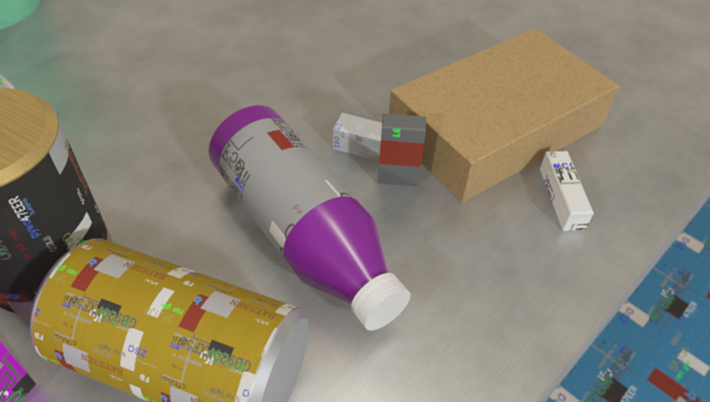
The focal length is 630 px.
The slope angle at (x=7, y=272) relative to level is 90°.
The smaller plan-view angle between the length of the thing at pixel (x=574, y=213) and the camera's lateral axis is 85°.
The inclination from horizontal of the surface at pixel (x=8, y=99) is 0°.
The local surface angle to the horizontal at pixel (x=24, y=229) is 90°.
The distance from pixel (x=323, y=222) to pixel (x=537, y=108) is 7.2 inches.
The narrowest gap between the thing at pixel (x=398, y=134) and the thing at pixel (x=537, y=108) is 0.3 inches.
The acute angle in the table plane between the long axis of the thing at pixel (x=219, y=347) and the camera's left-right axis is 21°.
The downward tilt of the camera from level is 49°.
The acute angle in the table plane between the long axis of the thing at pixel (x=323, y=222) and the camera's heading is 37°.
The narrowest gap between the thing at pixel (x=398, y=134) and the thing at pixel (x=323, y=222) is 1.5 inches.
